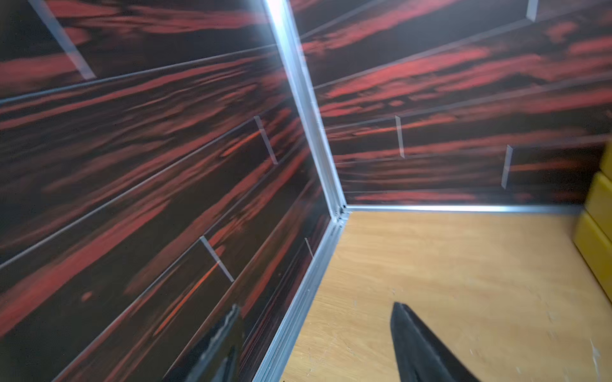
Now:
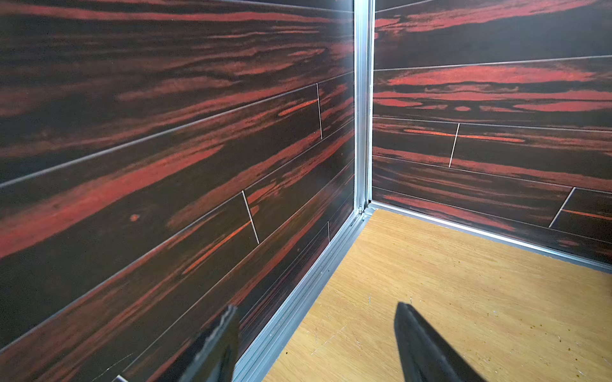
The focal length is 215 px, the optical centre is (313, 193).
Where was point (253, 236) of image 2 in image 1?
[225, 275]
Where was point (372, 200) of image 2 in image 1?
[346, 204]
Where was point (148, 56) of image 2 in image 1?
[68, 144]
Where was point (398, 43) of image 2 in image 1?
[325, 60]
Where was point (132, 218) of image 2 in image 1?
[84, 297]
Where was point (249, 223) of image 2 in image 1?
[216, 265]
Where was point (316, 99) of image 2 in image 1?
[260, 130]
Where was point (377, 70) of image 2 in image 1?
[315, 87]
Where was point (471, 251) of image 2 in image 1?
[441, 229]
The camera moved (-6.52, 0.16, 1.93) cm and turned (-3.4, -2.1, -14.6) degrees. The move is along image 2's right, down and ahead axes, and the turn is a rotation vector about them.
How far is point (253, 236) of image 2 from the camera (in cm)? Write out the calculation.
Match in image 1: (225, 275)
Lens distortion: small
Corrected for the turn = (225, 275) rotated by (3.4, 2.1, 14.6) degrees = (220, 237)
Shift in x = 220 - 253 = -33 px
Pixels from centre = 220 - 313 = -93 px
Depth = (focal length * move right - pixels from centre * move ahead) / shift = (215 * (-6.52) - (-93) * 1.93) / (-33) = (-1401.8 - (-179.49)) / (-33) = -1222.31 / (-33) = 37.0 cm
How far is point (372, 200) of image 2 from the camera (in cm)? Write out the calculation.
Match in image 1: (346, 204)
Lens distortion: small
Corrected for the turn = (346, 204) rotated by (3.4, 2.1, 14.6) degrees = (352, 200)
Shift in x = 352 - 372 = -20 px
Pixels from centre = 352 - 313 = 39 px
Depth = (focal length * move right - pixels from centre * move ahead) / shift = (215 * (-6.52) - 39 * 1.93) / (-20) = (-1401.8 - 75.27) / (-20) = -1477.07 / (-20) = 73.9 cm
